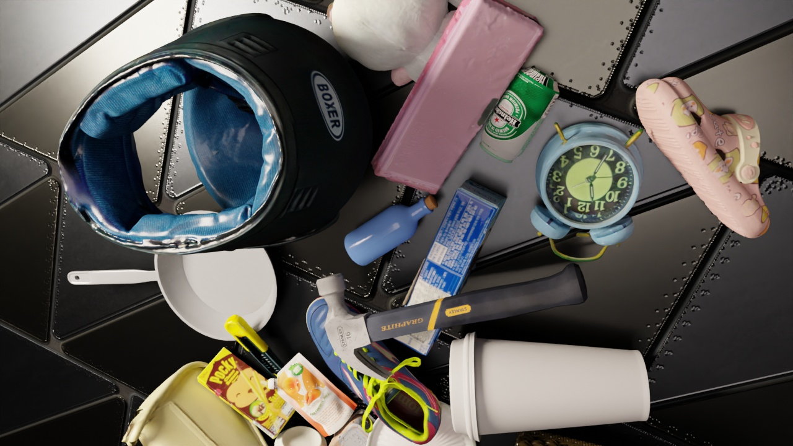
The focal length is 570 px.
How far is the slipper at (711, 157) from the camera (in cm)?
57.4
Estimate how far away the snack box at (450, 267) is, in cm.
71.6
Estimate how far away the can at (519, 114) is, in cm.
63.6
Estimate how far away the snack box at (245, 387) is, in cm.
87.1
